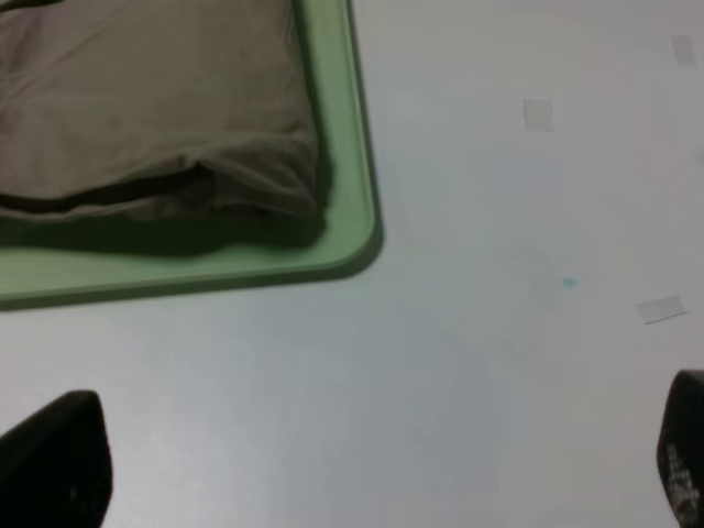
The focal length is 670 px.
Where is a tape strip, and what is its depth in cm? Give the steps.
Position in the image: (664, 309)
Edges: (640, 315), (682, 303)
Apparent size = √((682 - 640)² + (315 - 303)²) = 44 px
Real size ≈ 2.6 cm
Depth = focal length · real size / apparent size = 670 · 2.6 / 44 = 39.6 cm
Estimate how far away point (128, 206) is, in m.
0.368
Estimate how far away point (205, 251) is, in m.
0.412
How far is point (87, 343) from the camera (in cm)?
38.6
